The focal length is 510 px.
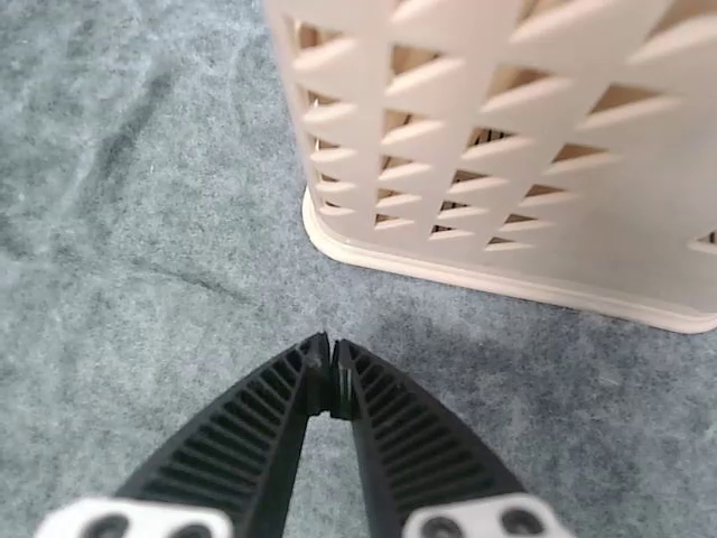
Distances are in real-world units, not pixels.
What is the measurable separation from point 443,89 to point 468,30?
12 millimetres

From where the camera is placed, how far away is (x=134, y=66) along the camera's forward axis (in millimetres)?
186

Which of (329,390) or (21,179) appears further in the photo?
(21,179)

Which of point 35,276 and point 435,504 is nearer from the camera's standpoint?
point 435,504

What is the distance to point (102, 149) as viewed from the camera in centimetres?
17.6

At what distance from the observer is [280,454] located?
3.65 inches

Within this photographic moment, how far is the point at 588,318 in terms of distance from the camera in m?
0.16

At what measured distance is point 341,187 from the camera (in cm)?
12.3

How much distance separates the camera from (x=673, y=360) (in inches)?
6.16

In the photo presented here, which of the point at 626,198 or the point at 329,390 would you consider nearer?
the point at 626,198

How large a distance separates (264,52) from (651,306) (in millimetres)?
156

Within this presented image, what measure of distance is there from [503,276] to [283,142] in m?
0.09

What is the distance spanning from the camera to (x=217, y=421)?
0.317ft

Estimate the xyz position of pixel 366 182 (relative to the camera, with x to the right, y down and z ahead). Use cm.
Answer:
(0.3, -1.9, 11.6)

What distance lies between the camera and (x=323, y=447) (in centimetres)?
14.7

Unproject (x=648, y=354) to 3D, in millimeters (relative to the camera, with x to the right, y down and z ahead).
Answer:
(91, 28, 157)

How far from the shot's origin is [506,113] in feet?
0.26

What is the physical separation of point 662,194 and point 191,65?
0.16 m

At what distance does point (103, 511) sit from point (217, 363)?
0.08 meters

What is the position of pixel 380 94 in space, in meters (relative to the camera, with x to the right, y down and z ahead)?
(0.004, -0.028, 0.083)

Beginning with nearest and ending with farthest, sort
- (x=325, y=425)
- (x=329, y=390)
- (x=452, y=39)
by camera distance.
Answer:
(x=452, y=39)
(x=329, y=390)
(x=325, y=425)

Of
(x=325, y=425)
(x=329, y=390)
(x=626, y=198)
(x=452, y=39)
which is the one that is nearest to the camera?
(x=452, y=39)

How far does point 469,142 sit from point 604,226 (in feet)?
0.13
